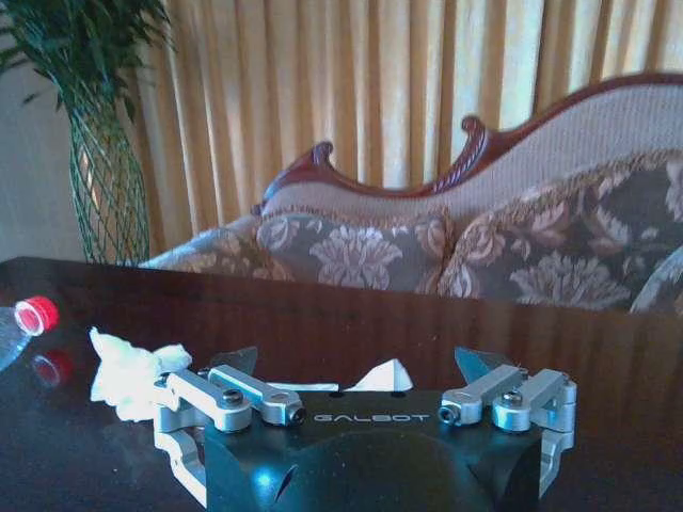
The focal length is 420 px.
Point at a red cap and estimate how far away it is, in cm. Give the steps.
Position in the image: (36, 315)
Edges: (30, 298), (43, 332)
Apparent span = √((43 - 30)² + (332 - 298)²) = 36 px
Actual span ≈ 3.3 cm
Distance = focal length · actual span / apparent span = 420 · 3.3 / 36 = 38.5 cm
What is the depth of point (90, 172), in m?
1.909
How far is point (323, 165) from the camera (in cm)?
169.0
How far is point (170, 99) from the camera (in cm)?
238.6
